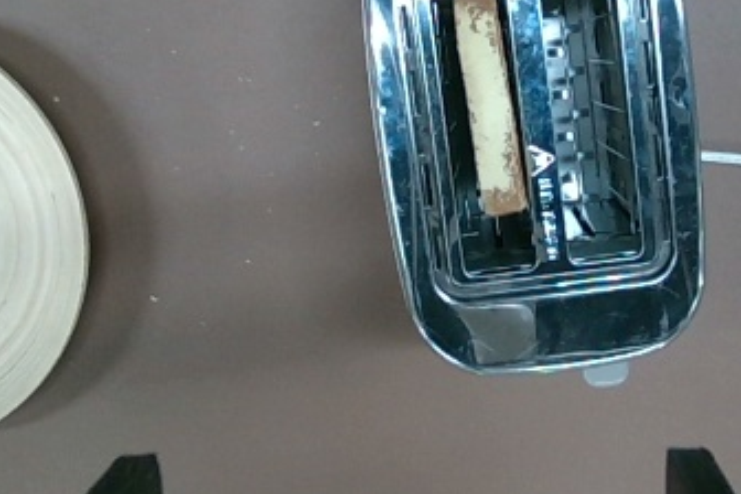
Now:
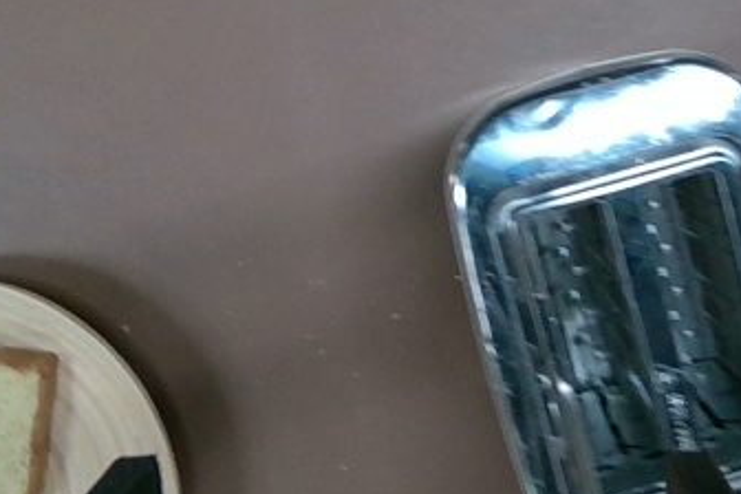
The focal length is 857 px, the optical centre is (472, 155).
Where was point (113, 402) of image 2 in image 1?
[34, 162]
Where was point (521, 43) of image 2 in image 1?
out of view
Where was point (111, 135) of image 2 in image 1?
out of view
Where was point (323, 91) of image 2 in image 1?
out of view
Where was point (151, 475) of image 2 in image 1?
on the gripper
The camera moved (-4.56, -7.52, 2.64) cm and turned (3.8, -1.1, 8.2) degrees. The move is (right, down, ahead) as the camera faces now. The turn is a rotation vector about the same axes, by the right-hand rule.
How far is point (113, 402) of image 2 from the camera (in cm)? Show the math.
Match in image 1: (34, 162)
Lens distortion: small
Corrected for the turn = (34, 162) rotated by (-3.8, 1.1, -8.2) degrees = (62, 279)
Parallax in y = 279 - 402 = -123 px
Pixels from centre = 279 - 155 = 124 px
Depth = (focal length * move down - pixels from centre * move ahead) / parallax = (857 * (-7.52) - 124 * 2.64) / (-123) = (-6444.64 - 327.36) / (-123) = -6772 / (-123) = 55.1 cm
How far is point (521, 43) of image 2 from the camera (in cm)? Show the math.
Match in image 1: out of view, so can't triangulate
Depth by eye ~ 55.9 cm
